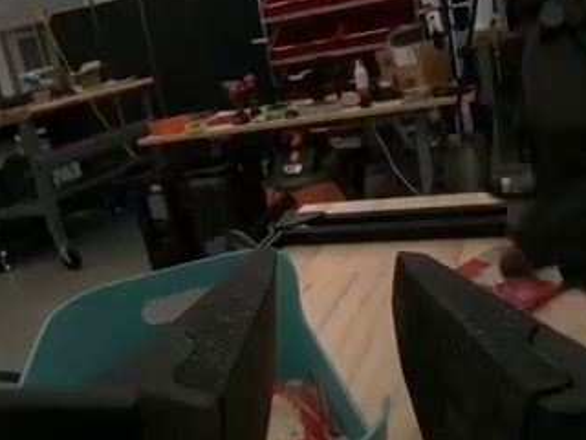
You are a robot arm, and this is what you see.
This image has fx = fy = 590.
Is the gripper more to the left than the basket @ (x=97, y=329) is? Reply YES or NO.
NO.
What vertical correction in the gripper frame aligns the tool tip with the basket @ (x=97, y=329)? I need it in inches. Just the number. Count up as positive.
-8.1
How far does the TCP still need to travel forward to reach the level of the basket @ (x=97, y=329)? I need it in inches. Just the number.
11.1
